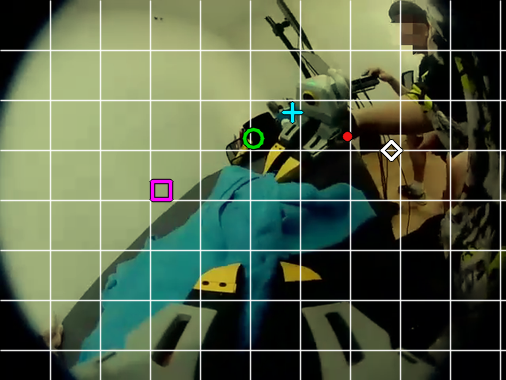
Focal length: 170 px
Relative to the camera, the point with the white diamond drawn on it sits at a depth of 163.1 cm.
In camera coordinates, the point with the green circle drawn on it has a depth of 61.4 cm.
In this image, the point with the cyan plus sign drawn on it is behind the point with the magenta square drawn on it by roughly 79.6 cm.
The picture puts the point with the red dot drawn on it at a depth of 26.8 cm.
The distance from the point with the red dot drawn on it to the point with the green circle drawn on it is 40.2 cm.
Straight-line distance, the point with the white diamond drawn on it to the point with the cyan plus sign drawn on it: 148.1 cm.
